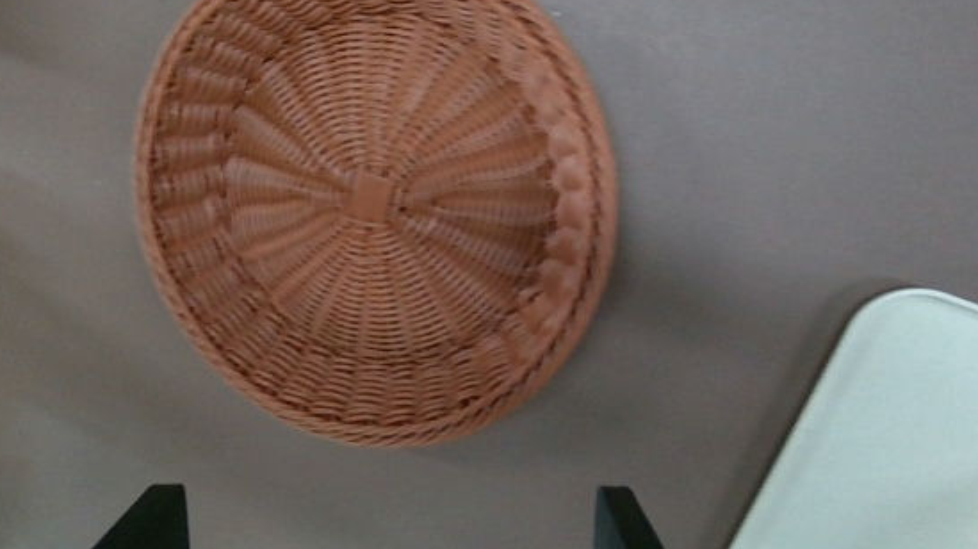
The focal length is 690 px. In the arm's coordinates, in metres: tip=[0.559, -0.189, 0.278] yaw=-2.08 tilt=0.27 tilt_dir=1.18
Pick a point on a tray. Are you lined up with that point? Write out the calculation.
Tray: at (907, 460)
Going straight down, the gripper lands at: (541, 280)
Error right in the picture ≈ 0.208 m
Error up in the picture ≈ -0.100 m
Picture right, in the arm's axes = (cos(yaw), sin(yaw)) = (cos(-2.08), sin(-2.08)) = (-0.487, -0.873)
Picture up, in the arm's axes = (-sin(yaw), cos(yaw)) = (0.873, -0.487)
Move = error right · picture right + error up · picture up = 0.208 · (-0.487, -0.873) + (-0.100) · (0.873, -0.487) = (-0.189, -0.133) m
Goal = tip + move = (0.559, -0.189) + (-0.189, -0.133) = (0.370, -0.322) m
Distance to move = √((-0.189)² + (-0.133)²) = 0.231 m
Lined up (within 0.02 m)? 0.231 ≥ 0.02, so no
